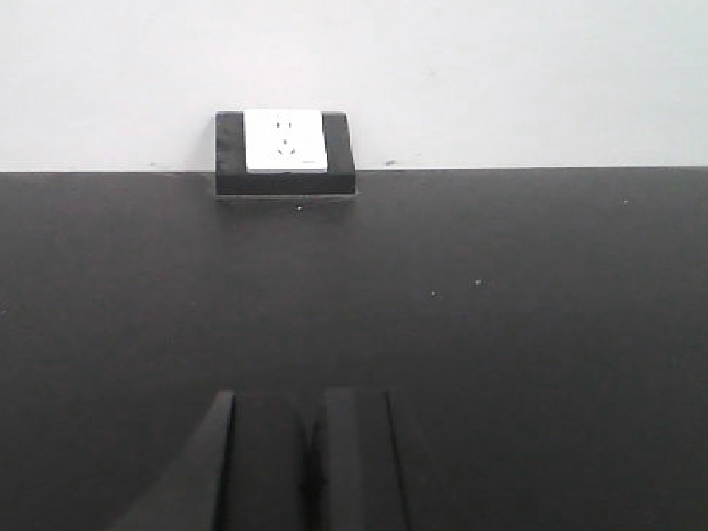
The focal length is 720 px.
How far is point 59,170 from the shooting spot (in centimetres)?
79.5

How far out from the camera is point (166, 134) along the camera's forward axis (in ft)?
2.62

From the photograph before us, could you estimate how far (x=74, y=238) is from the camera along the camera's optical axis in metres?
0.63

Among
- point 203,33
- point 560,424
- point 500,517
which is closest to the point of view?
point 500,517

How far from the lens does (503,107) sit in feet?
2.82

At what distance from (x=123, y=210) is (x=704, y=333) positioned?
1.676 feet

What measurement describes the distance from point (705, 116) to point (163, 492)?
37.72 inches

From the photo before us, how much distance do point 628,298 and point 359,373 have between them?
0.808ft

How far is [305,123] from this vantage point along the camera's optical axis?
78.9 cm

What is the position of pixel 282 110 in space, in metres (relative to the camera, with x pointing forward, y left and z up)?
(0.800, 0.080, 0.172)

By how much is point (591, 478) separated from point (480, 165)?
1.811 ft

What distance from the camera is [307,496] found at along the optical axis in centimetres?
9.3

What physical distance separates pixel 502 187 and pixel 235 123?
0.30 metres

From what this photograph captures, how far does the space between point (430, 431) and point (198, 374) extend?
0.14 meters

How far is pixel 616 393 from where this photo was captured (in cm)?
45.9

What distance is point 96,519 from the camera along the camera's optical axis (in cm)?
33.5

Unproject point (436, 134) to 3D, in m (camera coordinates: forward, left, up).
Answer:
(0.858, -0.096, 0.154)

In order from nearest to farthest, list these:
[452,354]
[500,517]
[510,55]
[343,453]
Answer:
[343,453] → [500,517] → [452,354] → [510,55]

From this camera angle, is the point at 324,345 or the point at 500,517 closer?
the point at 500,517

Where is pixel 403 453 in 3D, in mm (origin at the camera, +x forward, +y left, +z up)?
(102, -7, -26)

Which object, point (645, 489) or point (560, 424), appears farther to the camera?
point (560, 424)

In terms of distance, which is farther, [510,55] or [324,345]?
[510,55]

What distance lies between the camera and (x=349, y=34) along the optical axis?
0.79m
